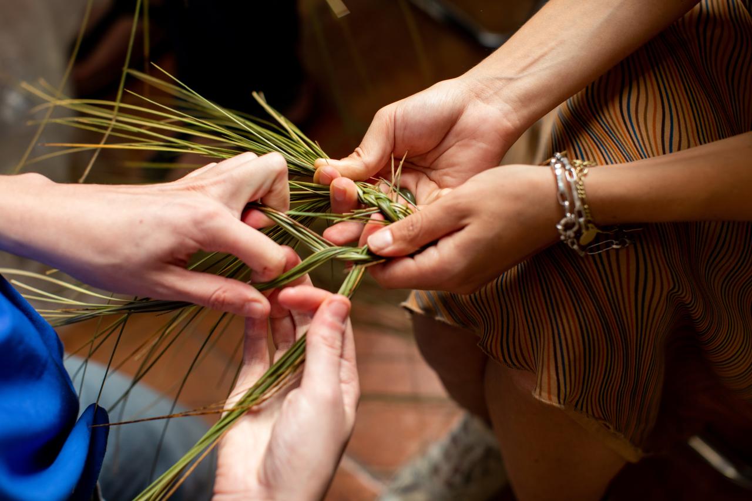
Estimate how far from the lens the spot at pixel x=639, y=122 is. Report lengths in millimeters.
Approximately 669 millimeters
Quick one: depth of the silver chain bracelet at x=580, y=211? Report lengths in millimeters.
Approximately 629 millimeters
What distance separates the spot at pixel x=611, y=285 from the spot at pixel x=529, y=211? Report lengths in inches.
Approximately 3 inches
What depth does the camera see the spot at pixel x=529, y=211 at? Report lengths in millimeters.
Approximately 630 millimeters
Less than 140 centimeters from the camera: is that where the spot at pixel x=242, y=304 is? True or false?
True
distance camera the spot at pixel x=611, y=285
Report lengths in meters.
Approximately 0.64 meters
